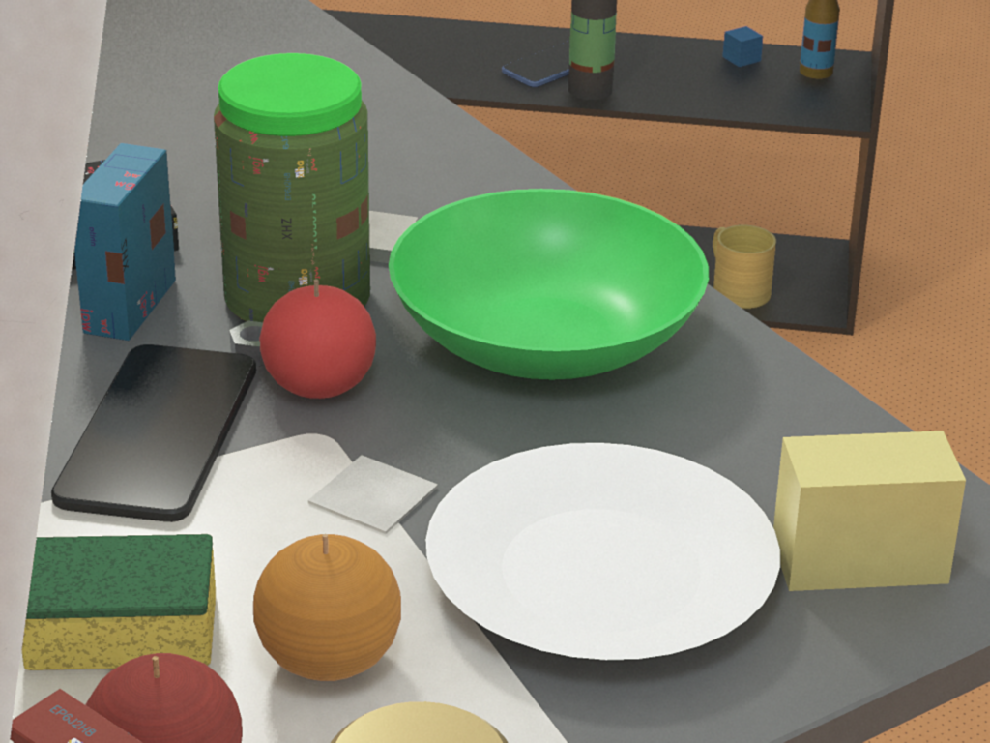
<question>Looking at the picture, what's the actual width of the block at 867,510 (centimeters)? Return JSON.</question>
<answer>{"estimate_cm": 9.4}</answer>
<question>Between the block at 867,510 and the box at 124,241, which is further from where the shot was taken? Return JSON.</question>
<answer>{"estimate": "box"}</answer>
<question>Estimate depth: the plate at 602,550. Give it in centimeters. Return JSON.</question>
<answer>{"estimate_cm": 114.7}</answer>
<question>Work out how far the tile at 372,494 is from the camera's viewpoint. Give it in centimeters. Return JSON.</question>
<answer>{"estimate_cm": 118.8}</answer>
